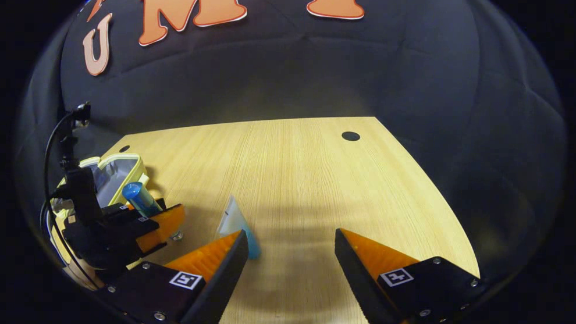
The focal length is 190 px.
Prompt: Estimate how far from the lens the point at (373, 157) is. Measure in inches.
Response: Around 16.0 inches

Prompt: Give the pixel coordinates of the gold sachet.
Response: This photo doesn't show any gold sachet.

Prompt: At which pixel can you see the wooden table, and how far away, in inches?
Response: (297, 171), 15.4 inches

